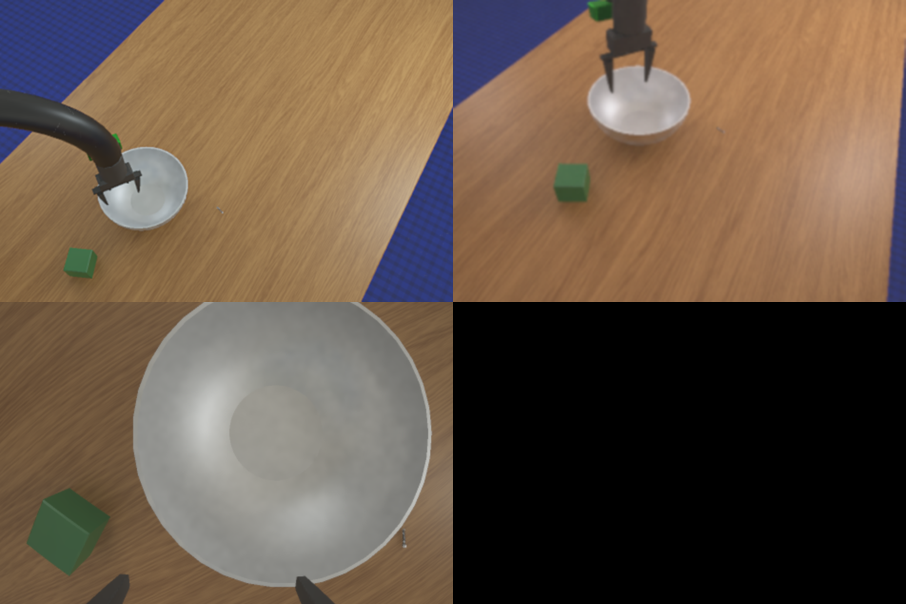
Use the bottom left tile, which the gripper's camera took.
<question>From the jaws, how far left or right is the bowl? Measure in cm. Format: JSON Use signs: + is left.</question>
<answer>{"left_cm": -5.8}</answer>
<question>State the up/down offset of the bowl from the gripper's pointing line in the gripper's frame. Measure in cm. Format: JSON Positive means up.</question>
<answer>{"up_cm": 4.3}</answer>
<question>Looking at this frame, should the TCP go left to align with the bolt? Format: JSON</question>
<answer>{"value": false}</answer>
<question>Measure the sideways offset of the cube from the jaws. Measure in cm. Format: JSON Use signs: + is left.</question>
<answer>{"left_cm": 11.9}</answer>
